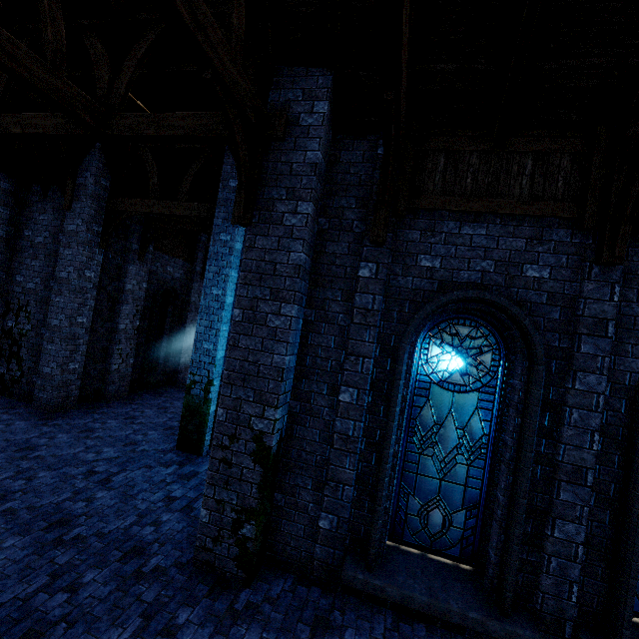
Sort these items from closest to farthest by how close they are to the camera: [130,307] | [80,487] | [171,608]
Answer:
[171,608]
[80,487]
[130,307]

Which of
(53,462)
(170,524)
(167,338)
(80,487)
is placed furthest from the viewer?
(167,338)

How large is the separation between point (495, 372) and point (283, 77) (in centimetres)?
562

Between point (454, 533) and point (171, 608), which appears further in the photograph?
point (454, 533)

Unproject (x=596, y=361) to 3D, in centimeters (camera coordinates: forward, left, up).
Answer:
(417, -362, -55)

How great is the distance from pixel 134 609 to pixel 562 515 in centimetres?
562

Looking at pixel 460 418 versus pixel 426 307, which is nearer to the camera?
pixel 426 307

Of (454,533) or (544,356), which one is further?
(454,533)

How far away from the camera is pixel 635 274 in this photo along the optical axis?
419 cm

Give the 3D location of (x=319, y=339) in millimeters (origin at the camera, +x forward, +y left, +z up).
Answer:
(5113, -8, -328)

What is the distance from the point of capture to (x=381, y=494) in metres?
4.49

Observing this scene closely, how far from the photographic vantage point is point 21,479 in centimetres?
629

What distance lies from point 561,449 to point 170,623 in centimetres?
543

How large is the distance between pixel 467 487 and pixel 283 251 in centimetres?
455

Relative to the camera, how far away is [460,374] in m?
4.96

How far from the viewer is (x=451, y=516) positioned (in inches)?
192

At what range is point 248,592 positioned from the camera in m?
4.55

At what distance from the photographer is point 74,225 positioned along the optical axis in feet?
32.5

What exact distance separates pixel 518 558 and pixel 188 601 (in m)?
4.37

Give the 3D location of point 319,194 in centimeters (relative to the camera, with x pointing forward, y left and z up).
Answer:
(509, -1, 200)

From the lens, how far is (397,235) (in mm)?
4926

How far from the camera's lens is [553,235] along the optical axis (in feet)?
14.5

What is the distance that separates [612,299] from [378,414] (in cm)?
345
